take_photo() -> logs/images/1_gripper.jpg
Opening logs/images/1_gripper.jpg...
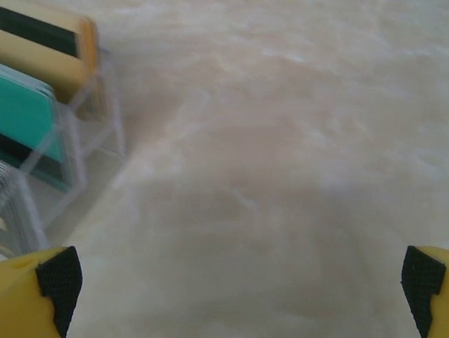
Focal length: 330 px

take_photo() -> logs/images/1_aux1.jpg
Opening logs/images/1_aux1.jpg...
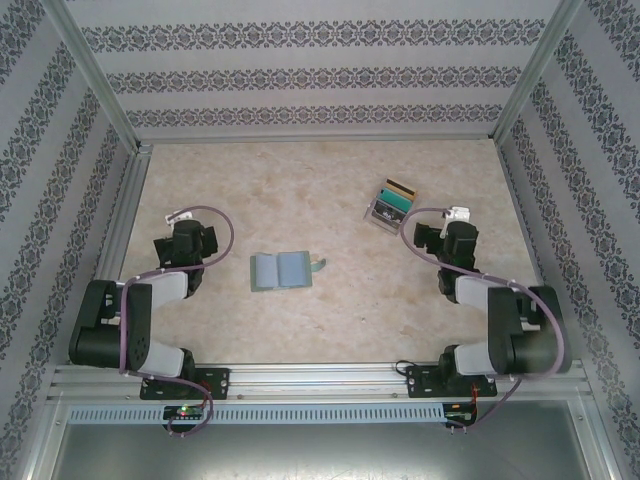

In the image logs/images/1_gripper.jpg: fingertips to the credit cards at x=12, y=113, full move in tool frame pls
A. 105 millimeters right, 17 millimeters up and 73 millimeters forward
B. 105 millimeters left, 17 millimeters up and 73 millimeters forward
B. 105 millimeters left, 17 millimeters up and 73 millimeters forward

